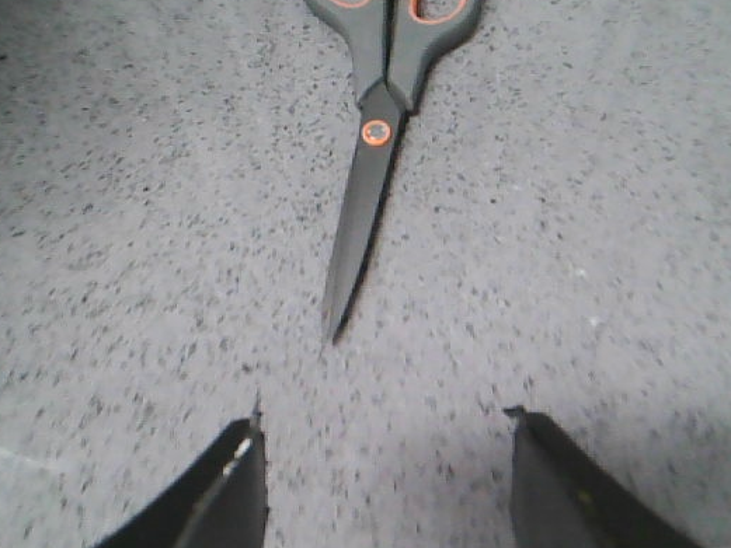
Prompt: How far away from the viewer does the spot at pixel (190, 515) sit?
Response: 8.3 centimeters.

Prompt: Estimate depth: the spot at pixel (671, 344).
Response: 22.6 centimeters.

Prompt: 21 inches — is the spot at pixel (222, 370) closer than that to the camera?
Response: Yes.

